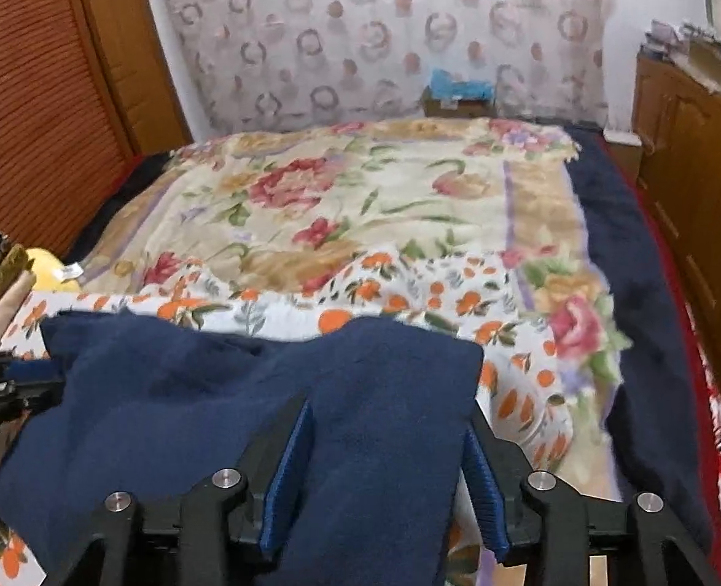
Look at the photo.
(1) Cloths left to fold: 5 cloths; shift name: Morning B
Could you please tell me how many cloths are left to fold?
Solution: 5 cloths
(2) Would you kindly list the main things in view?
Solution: Bed, floral bedding, dark blue cloth, orange-print fabric, curtain, wooden cabinet, gripper parts
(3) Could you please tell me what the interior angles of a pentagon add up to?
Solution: The interior angles of a pentagon add up to 540 degrees.
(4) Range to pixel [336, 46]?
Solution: 5.3 feet.
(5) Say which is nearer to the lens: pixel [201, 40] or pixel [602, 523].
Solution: Pixel [602, 523].
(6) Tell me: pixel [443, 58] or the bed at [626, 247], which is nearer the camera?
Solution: The bed at [626, 247].
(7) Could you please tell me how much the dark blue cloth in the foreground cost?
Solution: I can't tell what the dark blue cloth cost from a photo.
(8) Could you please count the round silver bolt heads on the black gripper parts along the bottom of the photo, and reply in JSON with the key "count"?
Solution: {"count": 4}
